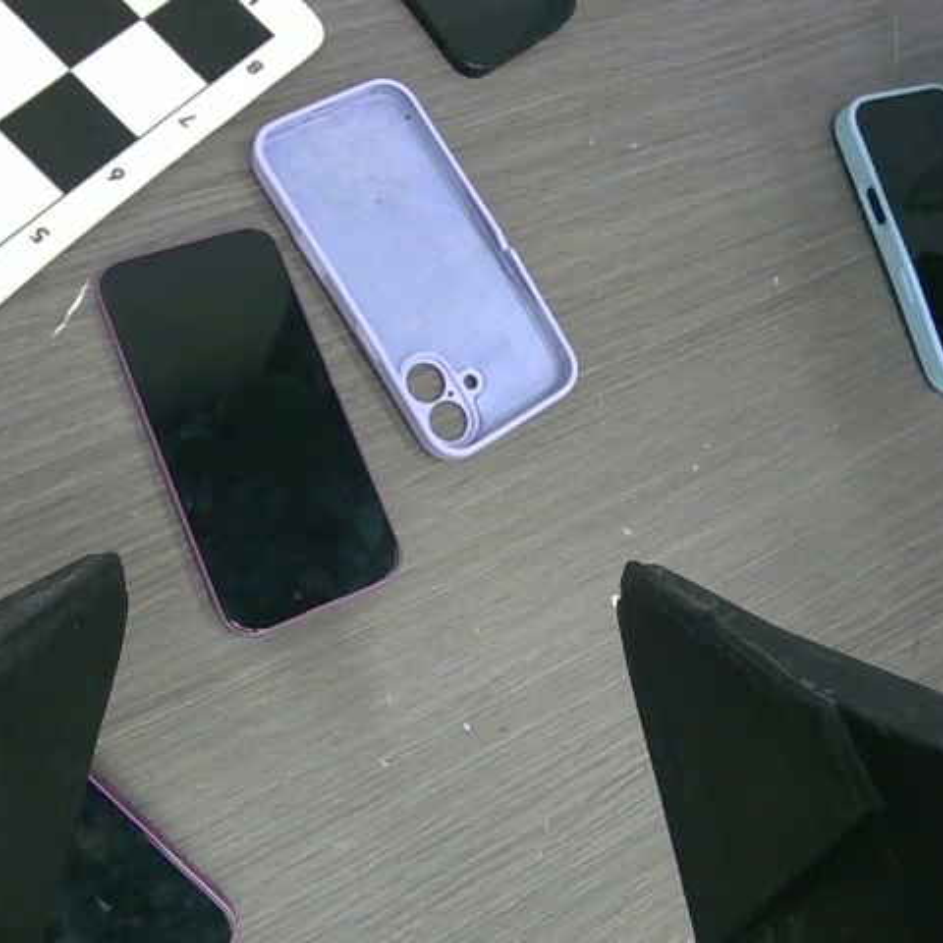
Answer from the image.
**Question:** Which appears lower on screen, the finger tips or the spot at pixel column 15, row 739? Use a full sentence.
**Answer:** In the photo, the spot at pixel column 15, row 739 appears lower than the finger tips.

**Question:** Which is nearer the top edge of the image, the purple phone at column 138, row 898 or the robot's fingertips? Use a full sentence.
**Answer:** The robot's fingertips are nearer the top of the image than the purple phone at column 138, row 898.

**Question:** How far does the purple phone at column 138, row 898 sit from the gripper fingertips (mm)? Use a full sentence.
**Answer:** Distance from the claw tips to the purple phone at column 138, row 898 is estimated at 197 millimetres.

